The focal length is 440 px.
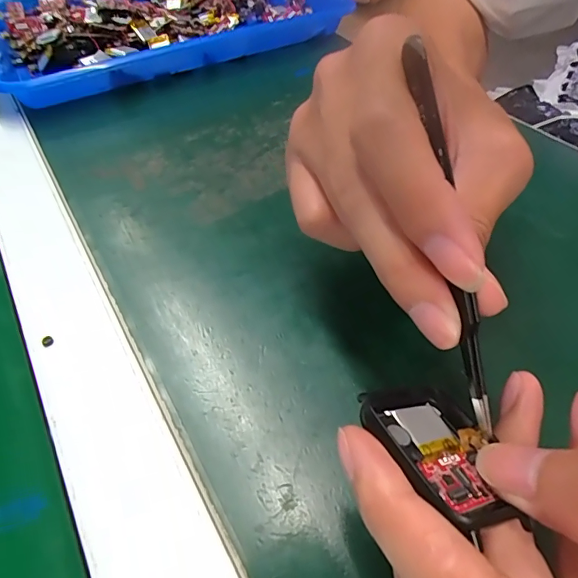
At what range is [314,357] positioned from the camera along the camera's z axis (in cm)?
19.6

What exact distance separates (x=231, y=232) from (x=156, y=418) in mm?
112

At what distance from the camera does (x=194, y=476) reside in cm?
16.6

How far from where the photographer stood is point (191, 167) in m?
0.297

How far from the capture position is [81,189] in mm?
284

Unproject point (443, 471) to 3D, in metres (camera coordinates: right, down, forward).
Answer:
(0.041, 0.049, 0.120)

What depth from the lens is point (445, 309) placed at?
0.424 feet

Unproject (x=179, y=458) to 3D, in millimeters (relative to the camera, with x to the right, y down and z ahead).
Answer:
(-41, 64, 171)

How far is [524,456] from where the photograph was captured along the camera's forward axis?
11.5 cm

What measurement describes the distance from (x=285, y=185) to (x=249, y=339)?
0.114 metres

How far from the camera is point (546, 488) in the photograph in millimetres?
105

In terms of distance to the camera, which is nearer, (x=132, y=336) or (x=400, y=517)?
(x=400, y=517)

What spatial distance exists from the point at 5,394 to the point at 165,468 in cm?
9.3

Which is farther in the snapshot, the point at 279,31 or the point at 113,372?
the point at 279,31

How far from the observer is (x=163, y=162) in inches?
11.73

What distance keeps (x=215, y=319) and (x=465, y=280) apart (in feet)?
0.409

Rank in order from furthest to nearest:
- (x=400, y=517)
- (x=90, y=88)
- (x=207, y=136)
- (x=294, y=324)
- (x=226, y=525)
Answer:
(x=90, y=88), (x=207, y=136), (x=294, y=324), (x=226, y=525), (x=400, y=517)

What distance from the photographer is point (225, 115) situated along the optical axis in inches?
13.14

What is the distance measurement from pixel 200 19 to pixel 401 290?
0.431 meters

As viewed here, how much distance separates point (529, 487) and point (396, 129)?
97mm

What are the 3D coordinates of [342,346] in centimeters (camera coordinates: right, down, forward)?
(2.4, 2.5, 19.9)

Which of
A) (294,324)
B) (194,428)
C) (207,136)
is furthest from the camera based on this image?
(207,136)

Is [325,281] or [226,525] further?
[325,281]
